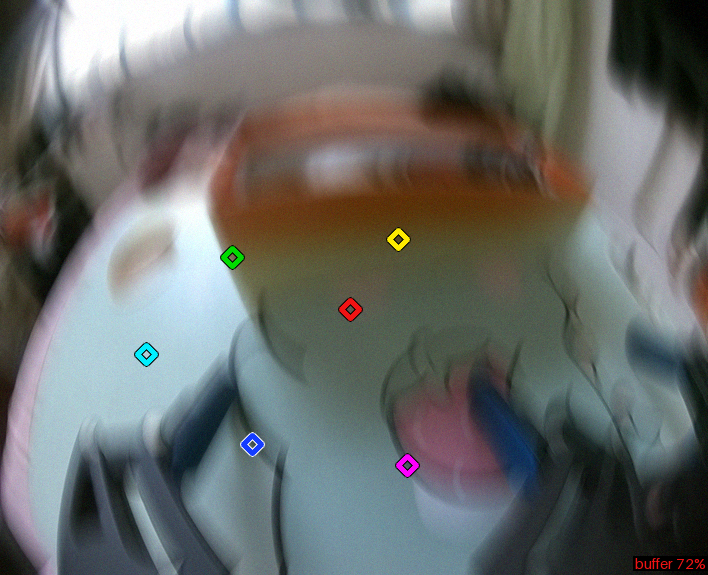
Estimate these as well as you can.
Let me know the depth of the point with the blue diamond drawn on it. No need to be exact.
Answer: 0.09 m
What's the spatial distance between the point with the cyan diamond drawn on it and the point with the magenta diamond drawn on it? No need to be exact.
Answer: 0.14 m
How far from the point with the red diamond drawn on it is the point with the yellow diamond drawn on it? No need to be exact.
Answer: 0.04 m
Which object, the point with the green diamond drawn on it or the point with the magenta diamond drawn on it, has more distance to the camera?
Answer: The point with the green diamond drawn on it
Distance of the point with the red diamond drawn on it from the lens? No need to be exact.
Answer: 0.13 m
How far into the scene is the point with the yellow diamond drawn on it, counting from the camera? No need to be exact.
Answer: 0.12 m
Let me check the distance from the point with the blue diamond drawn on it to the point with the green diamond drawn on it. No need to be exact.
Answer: 0.08 m
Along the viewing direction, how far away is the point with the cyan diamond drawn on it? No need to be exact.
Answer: 0.11 m
